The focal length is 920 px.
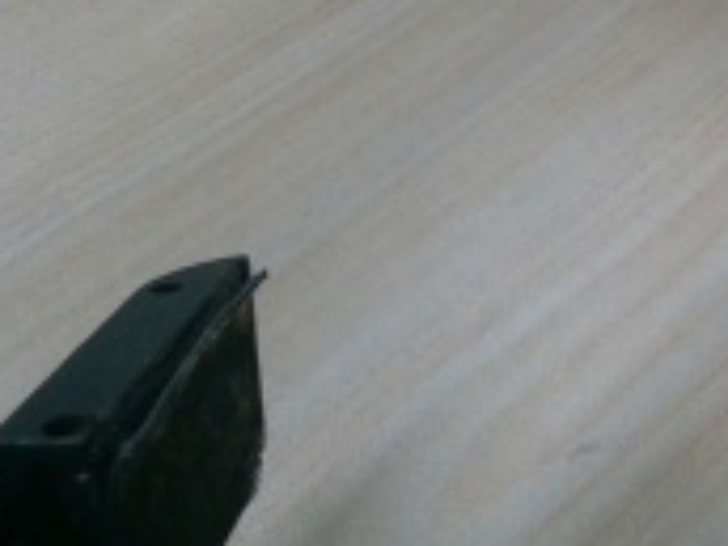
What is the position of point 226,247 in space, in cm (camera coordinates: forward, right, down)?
(14.6, -2.0, -0.4)

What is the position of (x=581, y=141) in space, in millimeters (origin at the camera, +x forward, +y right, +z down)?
(151, 37, -22)

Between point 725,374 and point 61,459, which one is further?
point 725,374

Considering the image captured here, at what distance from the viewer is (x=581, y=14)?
0.545 feet

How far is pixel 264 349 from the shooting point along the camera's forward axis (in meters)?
0.136

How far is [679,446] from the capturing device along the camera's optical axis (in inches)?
4.85

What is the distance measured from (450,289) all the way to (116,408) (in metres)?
0.075

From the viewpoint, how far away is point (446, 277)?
5.51 inches

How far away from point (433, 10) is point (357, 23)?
0.57 inches

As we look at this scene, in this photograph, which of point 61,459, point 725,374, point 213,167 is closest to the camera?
point 61,459

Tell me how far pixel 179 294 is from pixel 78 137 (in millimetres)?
80

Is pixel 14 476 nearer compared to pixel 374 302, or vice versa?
pixel 14 476

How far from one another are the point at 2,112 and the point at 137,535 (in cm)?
11.2

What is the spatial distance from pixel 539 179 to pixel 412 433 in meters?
0.048

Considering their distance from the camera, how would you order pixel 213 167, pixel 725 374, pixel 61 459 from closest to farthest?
pixel 61 459 < pixel 725 374 < pixel 213 167

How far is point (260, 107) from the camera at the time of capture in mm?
160

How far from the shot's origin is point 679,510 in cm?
11.9

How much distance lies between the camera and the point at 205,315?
8.5 centimetres

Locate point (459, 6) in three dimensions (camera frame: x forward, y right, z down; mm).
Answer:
(170, 18, -50)

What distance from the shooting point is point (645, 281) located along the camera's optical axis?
0.137 m

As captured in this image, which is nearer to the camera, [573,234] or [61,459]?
[61,459]

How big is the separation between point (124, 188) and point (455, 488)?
0.072 metres

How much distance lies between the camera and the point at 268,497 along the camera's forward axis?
0.125 metres
